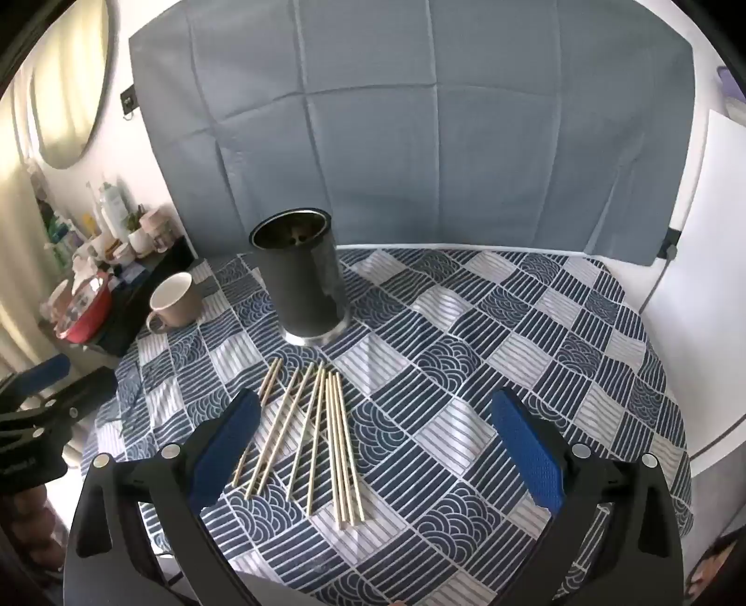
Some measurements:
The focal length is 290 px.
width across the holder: 10.1 centimeters
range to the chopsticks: 31.4 centimeters
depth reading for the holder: 33.3 centimeters
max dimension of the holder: 20.0 centimeters
